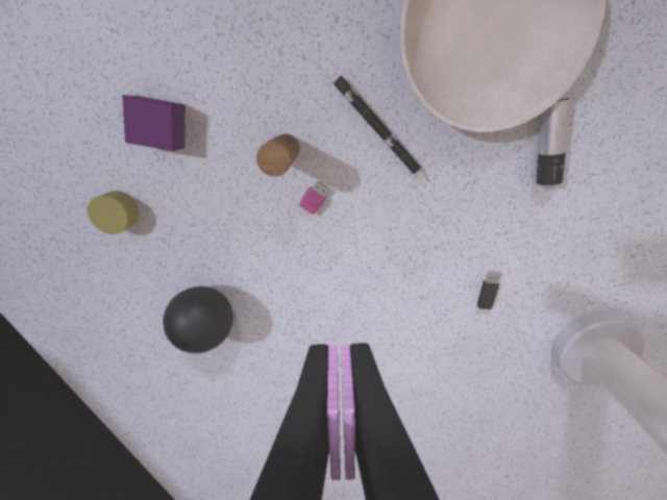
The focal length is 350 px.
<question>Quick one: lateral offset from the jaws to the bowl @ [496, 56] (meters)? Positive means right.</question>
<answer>0.132</answer>
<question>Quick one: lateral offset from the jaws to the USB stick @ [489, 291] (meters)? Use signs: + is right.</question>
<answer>0.162</answer>
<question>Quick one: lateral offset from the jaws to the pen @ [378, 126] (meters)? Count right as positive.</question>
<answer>0.037</answer>
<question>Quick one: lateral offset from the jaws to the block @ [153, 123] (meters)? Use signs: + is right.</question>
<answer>-0.149</answer>
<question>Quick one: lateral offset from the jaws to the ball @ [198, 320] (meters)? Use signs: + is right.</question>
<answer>-0.126</answer>
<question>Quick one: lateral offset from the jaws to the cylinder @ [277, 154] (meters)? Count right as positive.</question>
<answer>-0.042</answer>
